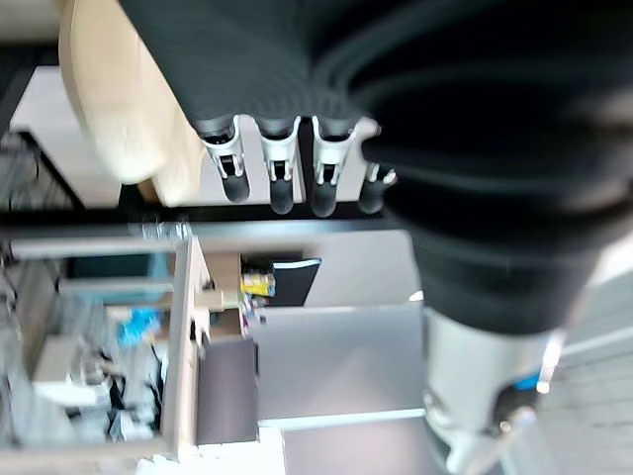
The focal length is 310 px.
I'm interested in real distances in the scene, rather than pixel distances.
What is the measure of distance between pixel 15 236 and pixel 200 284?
74.5 cm

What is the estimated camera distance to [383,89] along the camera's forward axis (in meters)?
0.057

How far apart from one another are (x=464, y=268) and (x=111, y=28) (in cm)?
23.1

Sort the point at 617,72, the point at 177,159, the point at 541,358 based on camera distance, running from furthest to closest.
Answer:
the point at 177,159, the point at 541,358, the point at 617,72

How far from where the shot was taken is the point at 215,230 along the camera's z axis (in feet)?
0.885

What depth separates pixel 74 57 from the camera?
173 mm

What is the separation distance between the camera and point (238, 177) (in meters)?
0.156

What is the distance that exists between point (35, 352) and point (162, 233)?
4.182ft

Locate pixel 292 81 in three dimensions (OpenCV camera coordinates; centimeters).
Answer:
(-0.7, -3.8, 6.6)

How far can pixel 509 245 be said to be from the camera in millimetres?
63

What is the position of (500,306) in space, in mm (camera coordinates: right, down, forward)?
(52, 15, 91)

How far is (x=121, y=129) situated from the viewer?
205mm

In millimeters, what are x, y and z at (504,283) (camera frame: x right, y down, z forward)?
(49, 7, 83)

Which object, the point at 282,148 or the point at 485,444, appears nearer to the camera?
the point at 282,148

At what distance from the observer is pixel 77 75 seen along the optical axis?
0.179m

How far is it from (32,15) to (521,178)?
0.502 metres

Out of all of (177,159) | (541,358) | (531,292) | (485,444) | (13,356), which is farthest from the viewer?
(13,356)

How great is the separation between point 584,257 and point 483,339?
0.161ft

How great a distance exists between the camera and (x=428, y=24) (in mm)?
46

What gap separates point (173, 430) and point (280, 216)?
77.5 centimetres

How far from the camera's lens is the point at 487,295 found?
0.090 m

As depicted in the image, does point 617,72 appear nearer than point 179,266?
Yes

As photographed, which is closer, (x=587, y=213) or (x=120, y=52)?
(x=587, y=213)
